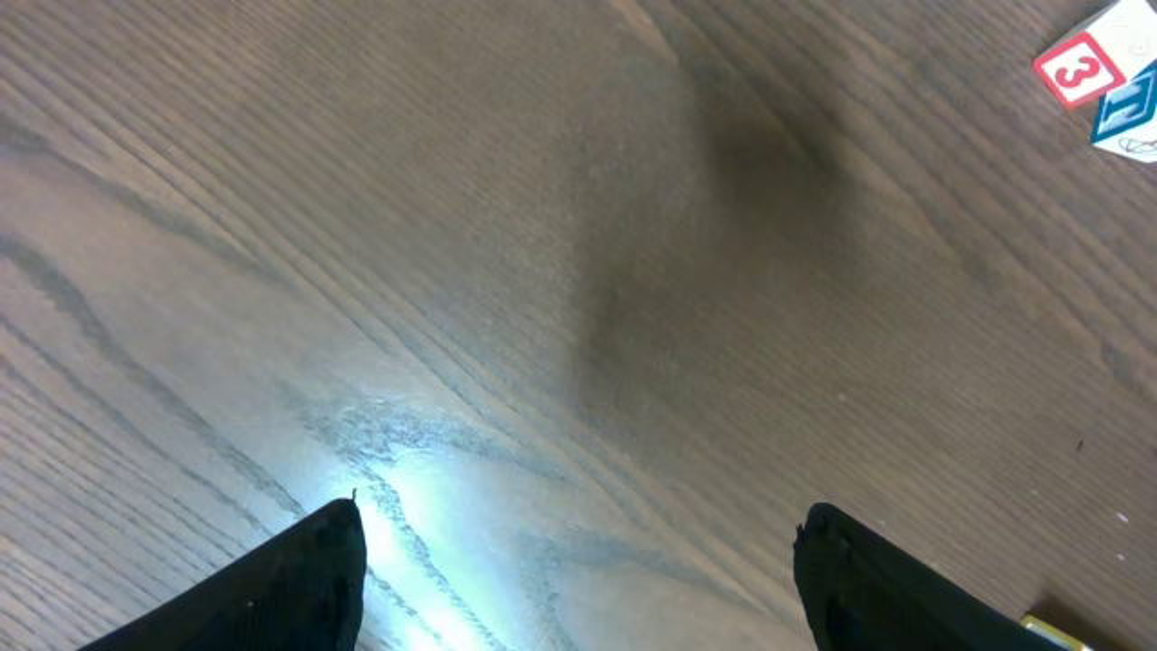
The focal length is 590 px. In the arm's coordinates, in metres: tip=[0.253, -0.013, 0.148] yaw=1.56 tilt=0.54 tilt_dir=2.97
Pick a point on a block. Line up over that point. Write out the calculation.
Block: pixel (1107, 51)
Spot straight below the gripper: (544, 432)
Gap right in the picture ≈ 0.237 m
Gap up in the picture ≈ 0.166 m
Picture right, in the arm's axes = (cos(yaw), sin(yaw)) = (cos(1.56), sin(1.56)) = (0.011, 1.000)
Picture up, in the arm's axes = (-sin(yaw), cos(yaw)) = (-1.000, 0.011)
Move = gap right × picture right + gap up × picture up = 0.237 × (0.011, 1.000) + 0.166 × (-1.000, 0.011) = (-0.163, 0.239) m
New position = tip + move = (0.253, -0.013) + (-0.163, 0.239) = (0.090, 0.226) m
Distance to move = √((-0.163)² + 0.239²) = 0.289 m
Lined up to begin with (within 0.02 m)? 0.289 ≥ 0.02, so no
